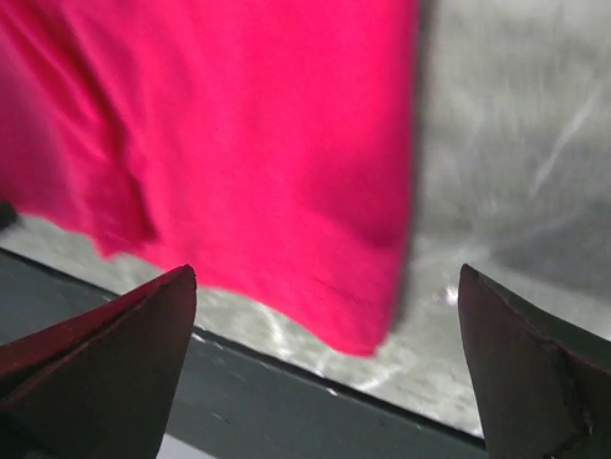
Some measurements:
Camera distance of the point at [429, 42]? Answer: 0.128 meters
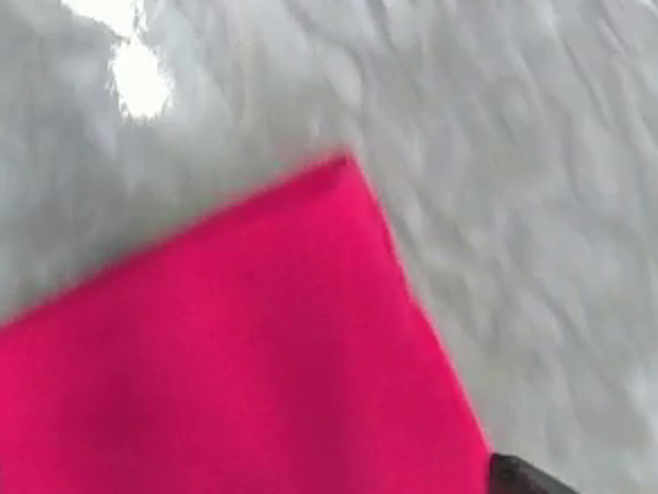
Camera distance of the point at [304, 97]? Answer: 0.221 meters
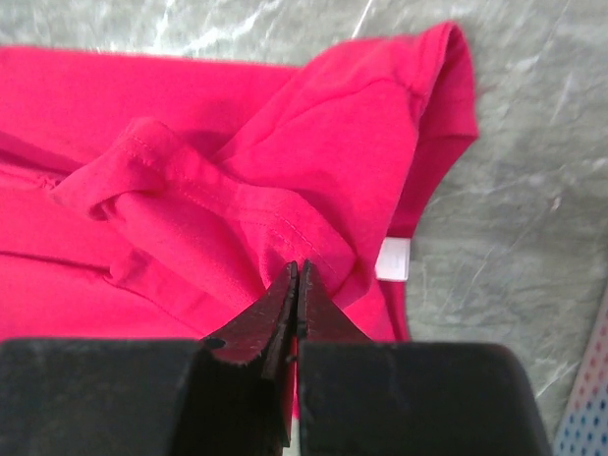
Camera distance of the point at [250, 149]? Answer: 0.218 meters
